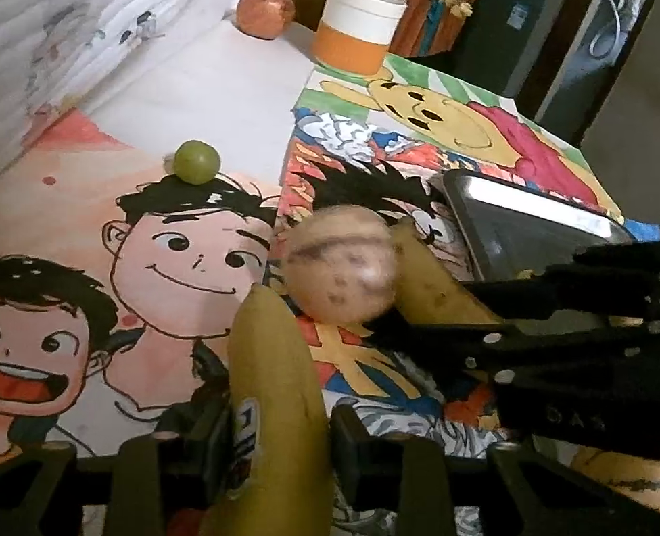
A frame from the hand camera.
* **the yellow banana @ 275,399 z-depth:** 14.0cm.
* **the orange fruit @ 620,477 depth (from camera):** 15.9cm.
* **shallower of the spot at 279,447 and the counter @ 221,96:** The spot at 279,447.
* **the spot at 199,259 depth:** 22.8cm.
